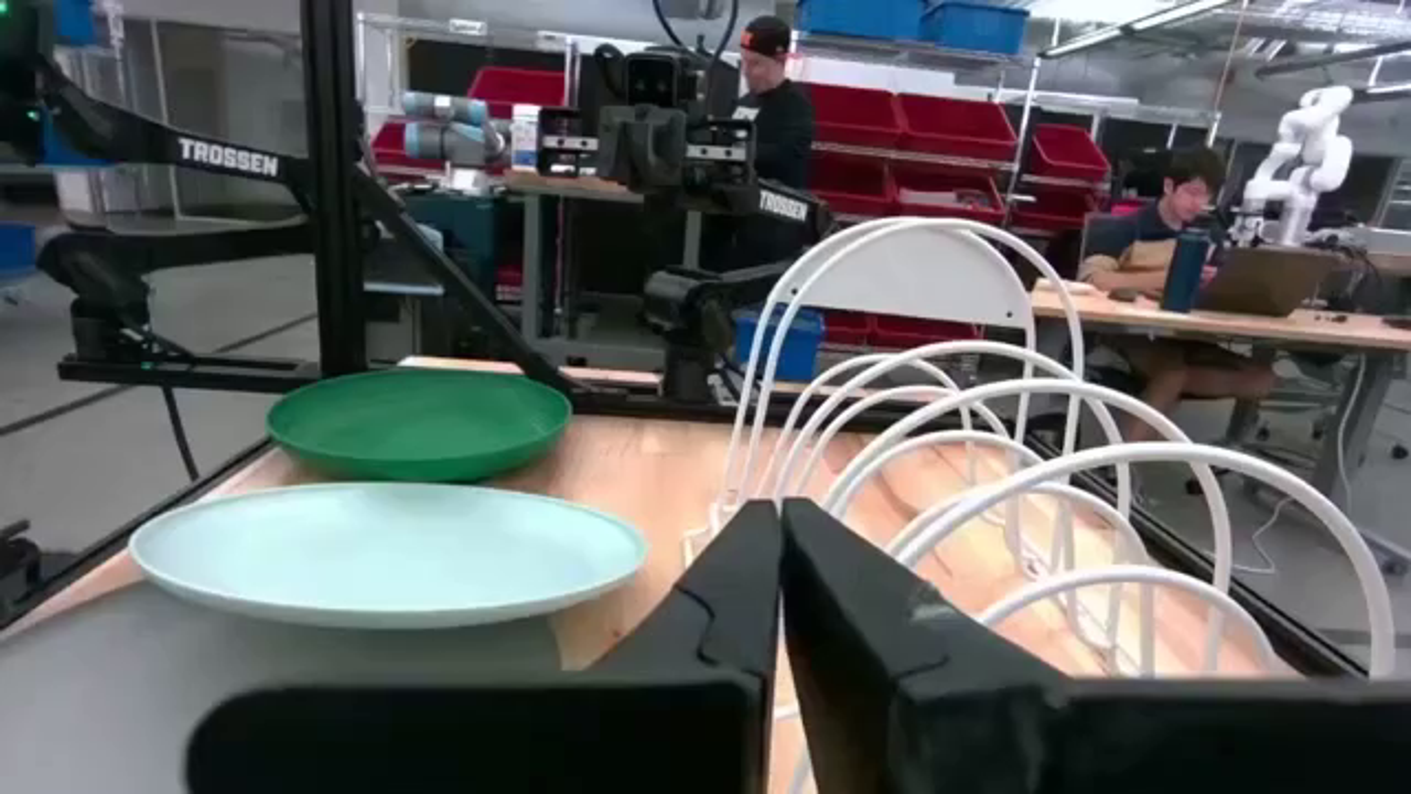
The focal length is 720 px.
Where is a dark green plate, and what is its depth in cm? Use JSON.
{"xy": [433, 426], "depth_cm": 63.9}
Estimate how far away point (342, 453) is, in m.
0.576
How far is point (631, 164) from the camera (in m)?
0.552
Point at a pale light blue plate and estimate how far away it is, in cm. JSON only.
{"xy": [349, 554], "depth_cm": 44.2}
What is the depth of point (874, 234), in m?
0.422
